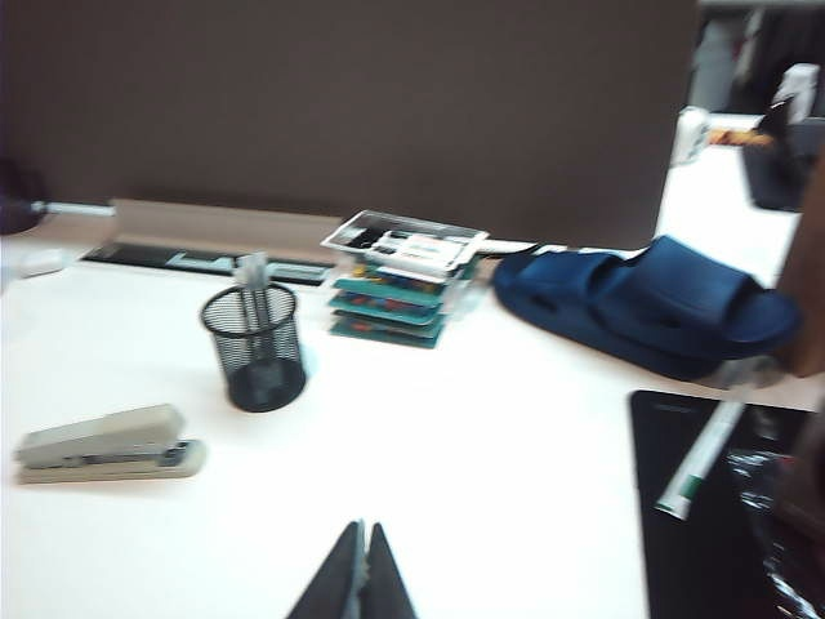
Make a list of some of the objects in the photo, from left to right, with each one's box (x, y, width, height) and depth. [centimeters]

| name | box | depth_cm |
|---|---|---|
| black monitor | [0, 0, 696, 248] | 71.4 |
| beige stapler | [15, 405, 190, 79] | 49.8 |
| black mesh pen holder | [201, 284, 105, 129] | 52.8 |
| blue slipper | [494, 236, 307, 143] | 56.8 |

